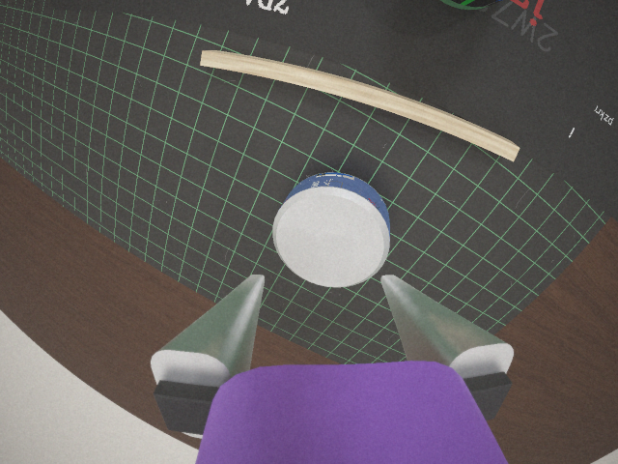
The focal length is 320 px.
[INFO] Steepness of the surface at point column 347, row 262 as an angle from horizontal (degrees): 0
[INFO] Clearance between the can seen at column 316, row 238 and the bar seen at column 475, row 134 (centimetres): 5
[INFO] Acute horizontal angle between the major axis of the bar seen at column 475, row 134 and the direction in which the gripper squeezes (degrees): 12
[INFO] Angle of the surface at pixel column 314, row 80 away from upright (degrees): 90
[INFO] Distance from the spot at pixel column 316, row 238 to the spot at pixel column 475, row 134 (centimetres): 13
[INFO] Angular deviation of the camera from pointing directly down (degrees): 34
